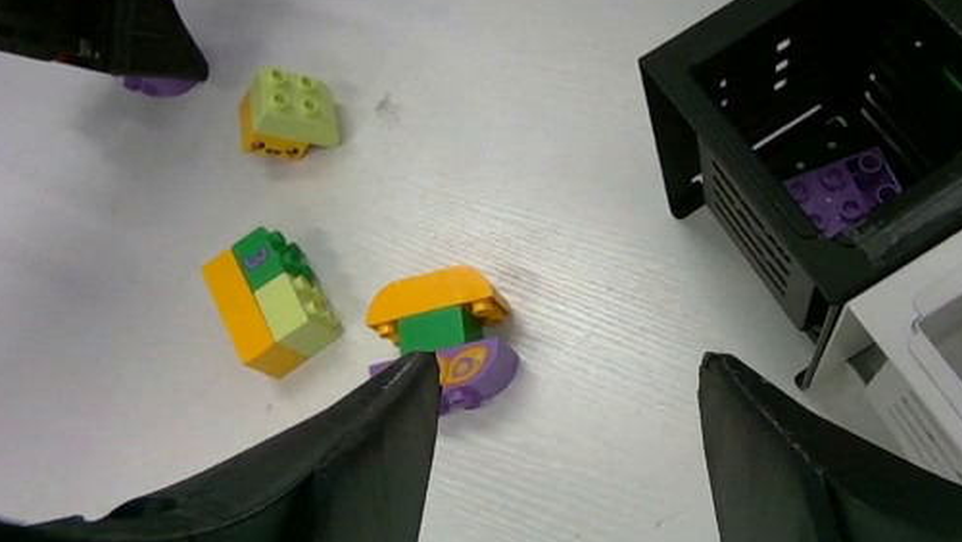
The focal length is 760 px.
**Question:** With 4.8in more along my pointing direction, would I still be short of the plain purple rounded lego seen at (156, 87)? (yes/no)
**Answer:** Yes.

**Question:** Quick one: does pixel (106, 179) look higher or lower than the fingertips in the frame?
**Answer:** Higher.

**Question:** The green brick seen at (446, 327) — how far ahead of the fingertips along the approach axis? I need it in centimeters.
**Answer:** 12.1

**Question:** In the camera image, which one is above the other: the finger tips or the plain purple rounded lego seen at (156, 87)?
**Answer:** The plain purple rounded lego seen at (156, 87).

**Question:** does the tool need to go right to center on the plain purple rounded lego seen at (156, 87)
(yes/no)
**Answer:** No.

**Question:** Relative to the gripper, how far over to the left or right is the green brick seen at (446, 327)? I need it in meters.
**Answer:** left: 0.055

